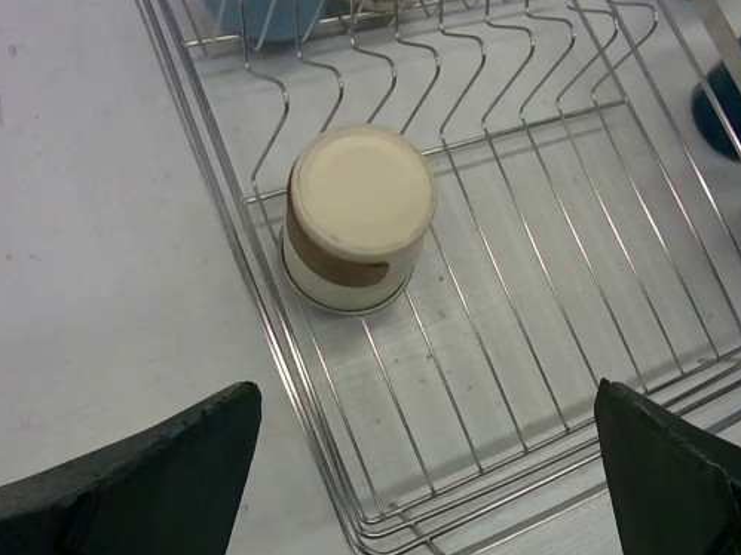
**Question:** Would you mind estimating how wide the beige cup near (361, 187) is?
**Answer:** 6.1 cm.

**Question:** What is the depth value of the rack near (591, 254)?
**Answer:** 40.5 cm.

